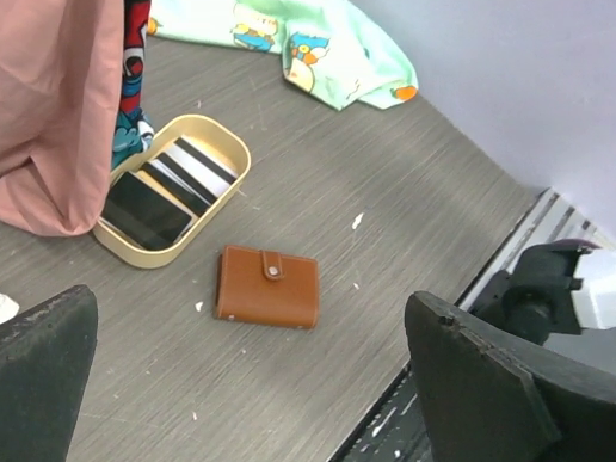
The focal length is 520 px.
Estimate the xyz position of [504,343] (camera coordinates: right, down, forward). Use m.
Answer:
(0.037, 0.021, 0.101)

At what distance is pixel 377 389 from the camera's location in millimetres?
538

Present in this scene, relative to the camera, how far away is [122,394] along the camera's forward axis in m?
0.439

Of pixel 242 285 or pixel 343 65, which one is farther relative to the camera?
pixel 343 65

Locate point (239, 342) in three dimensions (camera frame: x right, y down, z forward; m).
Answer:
(-0.069, 0.110, 0.506)

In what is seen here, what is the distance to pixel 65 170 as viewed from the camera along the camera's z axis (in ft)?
1.419

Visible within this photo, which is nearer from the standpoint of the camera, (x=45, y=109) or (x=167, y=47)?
(x=45, y=109)

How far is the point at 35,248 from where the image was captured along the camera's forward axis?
18.52 inches

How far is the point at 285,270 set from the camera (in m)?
0.541

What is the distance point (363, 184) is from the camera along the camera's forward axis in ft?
2.215

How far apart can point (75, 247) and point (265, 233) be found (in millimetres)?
203

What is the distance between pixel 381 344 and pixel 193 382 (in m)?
0.209

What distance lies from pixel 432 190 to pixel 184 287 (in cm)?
37.5

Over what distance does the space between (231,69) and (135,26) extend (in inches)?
13.48

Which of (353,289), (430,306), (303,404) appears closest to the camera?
(430,306)

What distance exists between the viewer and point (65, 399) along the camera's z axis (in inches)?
4.61

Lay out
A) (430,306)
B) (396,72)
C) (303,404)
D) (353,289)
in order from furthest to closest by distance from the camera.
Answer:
(396,72), (353,289), (303,404), (430,306)

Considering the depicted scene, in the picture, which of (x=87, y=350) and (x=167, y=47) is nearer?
(x=87, y=350)

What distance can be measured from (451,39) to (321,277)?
43.8 cm

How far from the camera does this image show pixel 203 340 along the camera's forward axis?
49.2cm

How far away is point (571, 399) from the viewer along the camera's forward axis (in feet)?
0.239

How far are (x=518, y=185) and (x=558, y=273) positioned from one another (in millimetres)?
313

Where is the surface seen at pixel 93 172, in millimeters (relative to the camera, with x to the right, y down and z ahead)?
(-171, -46, 395)
